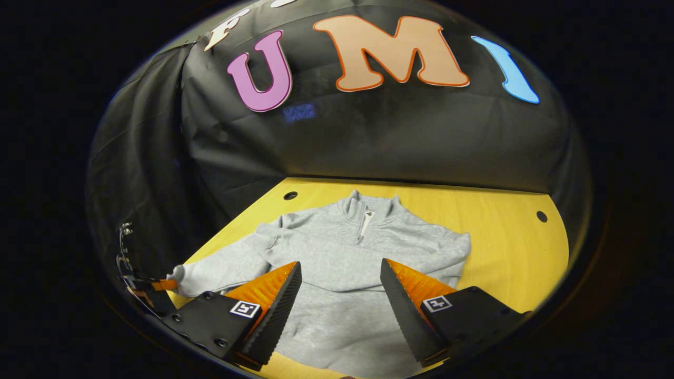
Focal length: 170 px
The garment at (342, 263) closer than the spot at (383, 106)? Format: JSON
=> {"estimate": true}
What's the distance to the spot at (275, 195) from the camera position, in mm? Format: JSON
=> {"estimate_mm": 646}
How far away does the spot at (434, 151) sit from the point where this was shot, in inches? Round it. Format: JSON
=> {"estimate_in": 16}
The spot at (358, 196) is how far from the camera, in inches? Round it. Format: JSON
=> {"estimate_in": 20}
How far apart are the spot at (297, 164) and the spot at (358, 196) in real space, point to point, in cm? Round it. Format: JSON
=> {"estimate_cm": 28}
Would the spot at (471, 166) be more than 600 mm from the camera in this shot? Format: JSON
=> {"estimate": false}
